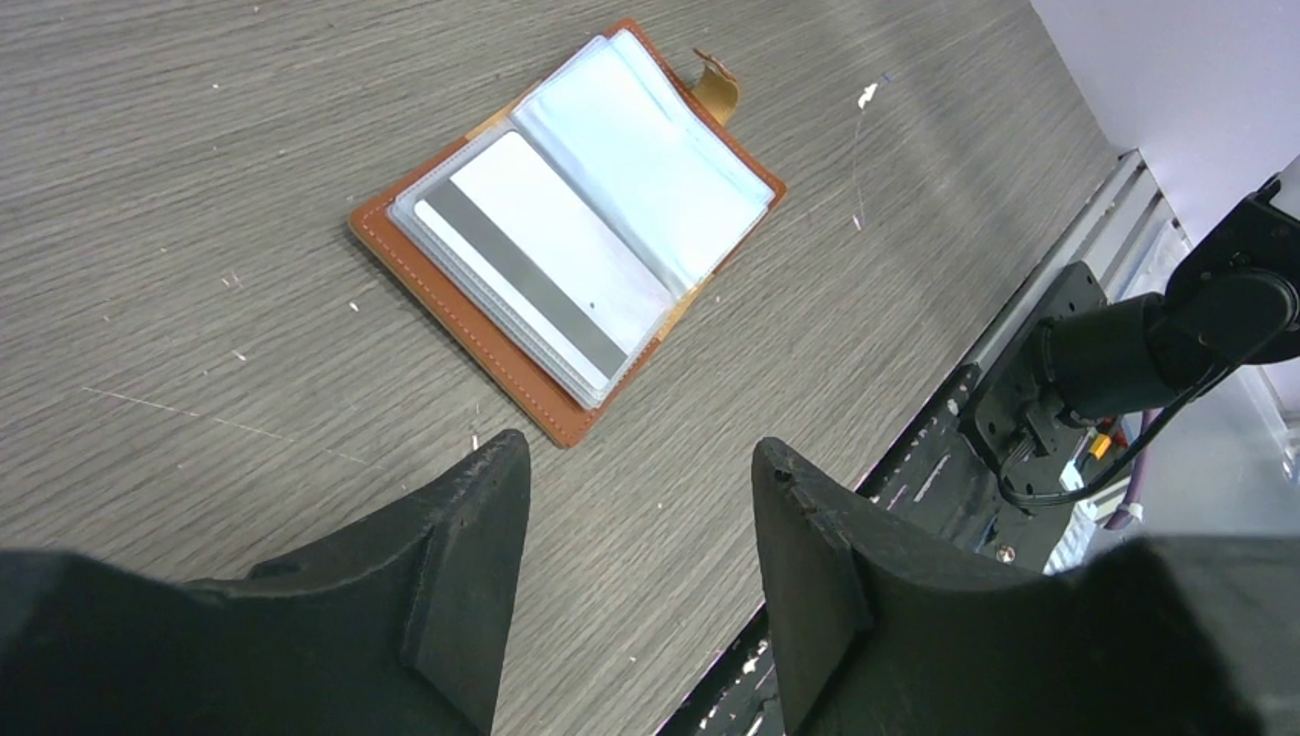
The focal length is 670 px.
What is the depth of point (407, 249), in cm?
20.9
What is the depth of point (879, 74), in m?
0.392
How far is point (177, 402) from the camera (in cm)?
17.6
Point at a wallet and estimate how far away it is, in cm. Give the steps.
Location: (684, 244)
Opposite edges: (500, 110), (688, 306)
Size in the image = √((688 - 500)² + (306 - 110)²) = 272 px
True size ≈ 10.0 cm
Distance from the camera = focal length × true size / size in the image = 670 × 10.0 / 272 = 24.6 cm
